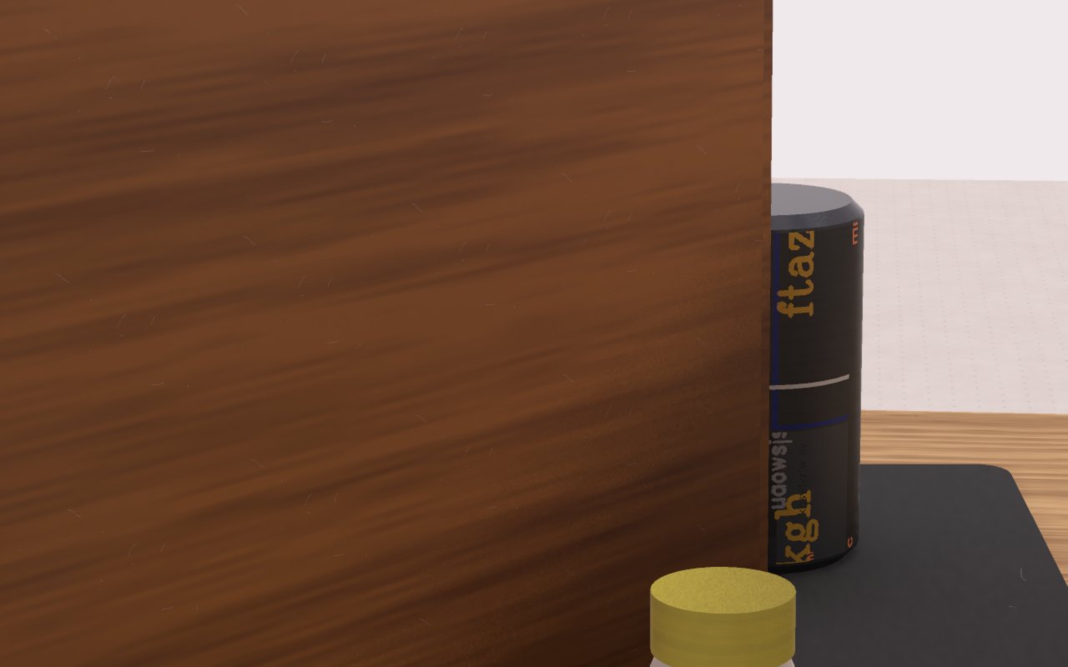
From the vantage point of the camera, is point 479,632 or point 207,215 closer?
point 207,215

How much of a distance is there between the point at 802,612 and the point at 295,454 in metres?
0.254

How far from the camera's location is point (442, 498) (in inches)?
29.21

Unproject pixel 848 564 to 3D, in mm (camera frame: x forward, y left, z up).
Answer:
(948, -106, -78)

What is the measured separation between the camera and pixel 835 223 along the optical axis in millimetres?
915

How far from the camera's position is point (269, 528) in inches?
27.50

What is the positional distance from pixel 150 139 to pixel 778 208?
31.8 centimetres

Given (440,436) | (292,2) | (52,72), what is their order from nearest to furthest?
(52,72) < (292,2) < (440,436)

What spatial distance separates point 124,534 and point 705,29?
232 mm

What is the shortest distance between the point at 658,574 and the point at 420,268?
0.461ft

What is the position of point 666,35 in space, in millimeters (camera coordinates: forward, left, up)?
(778, -37, 82)

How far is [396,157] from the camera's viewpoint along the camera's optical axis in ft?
2.331

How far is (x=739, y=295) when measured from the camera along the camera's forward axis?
0.819 m

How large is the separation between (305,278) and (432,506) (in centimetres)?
8.0

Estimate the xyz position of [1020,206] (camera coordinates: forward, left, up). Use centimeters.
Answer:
(513.6, -88.8, 23.2)

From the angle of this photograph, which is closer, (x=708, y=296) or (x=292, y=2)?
(x=292, y=2)

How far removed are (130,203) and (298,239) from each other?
0.054m

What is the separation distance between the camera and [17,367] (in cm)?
63.5

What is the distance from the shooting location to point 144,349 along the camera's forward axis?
661 millimetres

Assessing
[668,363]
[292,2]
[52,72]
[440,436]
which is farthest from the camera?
[668,363]

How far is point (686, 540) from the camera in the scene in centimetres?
81.9

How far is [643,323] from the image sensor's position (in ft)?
2.591
